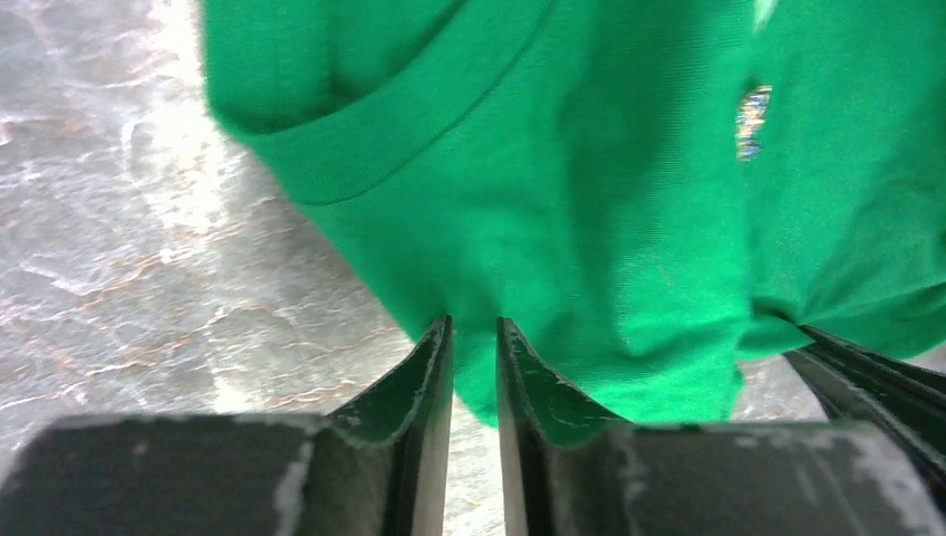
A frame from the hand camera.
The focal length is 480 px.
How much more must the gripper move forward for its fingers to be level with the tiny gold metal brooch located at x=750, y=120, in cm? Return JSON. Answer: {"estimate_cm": 4.8}
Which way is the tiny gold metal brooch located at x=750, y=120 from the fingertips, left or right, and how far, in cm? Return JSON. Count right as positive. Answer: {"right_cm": 8.5}
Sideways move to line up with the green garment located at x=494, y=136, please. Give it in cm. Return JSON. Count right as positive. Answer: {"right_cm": 0.6}
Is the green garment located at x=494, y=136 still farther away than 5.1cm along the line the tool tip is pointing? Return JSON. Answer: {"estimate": false}
